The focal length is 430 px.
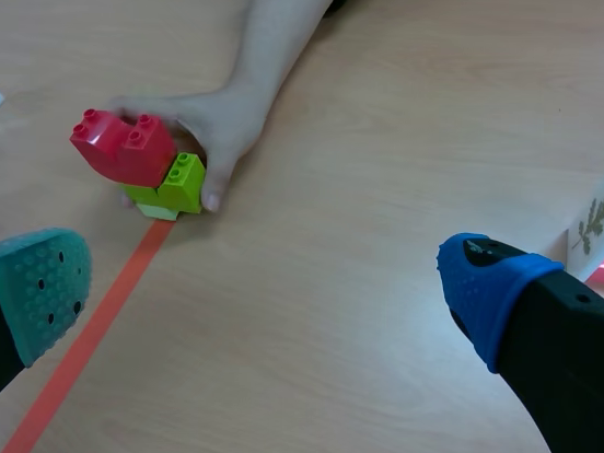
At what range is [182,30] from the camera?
0.56 meters

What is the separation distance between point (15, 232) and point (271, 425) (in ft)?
1.03

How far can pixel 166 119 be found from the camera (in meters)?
0.35

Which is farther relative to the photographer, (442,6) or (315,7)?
(442,6)

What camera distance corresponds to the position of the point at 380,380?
0.29 meters

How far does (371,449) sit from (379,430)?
0.49 inches

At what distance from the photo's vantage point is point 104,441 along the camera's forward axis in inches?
11.59

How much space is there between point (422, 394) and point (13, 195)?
0.43 metres

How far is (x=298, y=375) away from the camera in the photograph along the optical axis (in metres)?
0.30

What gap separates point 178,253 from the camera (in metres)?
0.37

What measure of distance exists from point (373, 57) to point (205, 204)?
0.26m

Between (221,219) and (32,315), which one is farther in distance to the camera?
(221,219)

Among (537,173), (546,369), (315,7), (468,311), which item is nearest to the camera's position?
(546,369)

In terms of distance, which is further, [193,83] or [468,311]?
[193,83]

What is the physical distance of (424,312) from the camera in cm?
31.3

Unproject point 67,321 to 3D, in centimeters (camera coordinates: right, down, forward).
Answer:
(-5.7, 2.3, 10.2)

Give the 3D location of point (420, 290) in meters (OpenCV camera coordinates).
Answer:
(0.090, 0.049, 0.323)

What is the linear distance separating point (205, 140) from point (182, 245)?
0.09 meters

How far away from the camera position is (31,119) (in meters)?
0.50

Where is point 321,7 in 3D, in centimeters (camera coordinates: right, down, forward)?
(2.0, -23.3, 45.8)

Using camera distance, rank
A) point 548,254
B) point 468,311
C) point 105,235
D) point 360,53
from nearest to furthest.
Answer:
point 468,311 → point 548,254 → point 105,235 → point 360,53

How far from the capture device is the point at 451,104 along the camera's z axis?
42.2 centimetres

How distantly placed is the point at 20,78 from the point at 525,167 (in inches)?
23.80
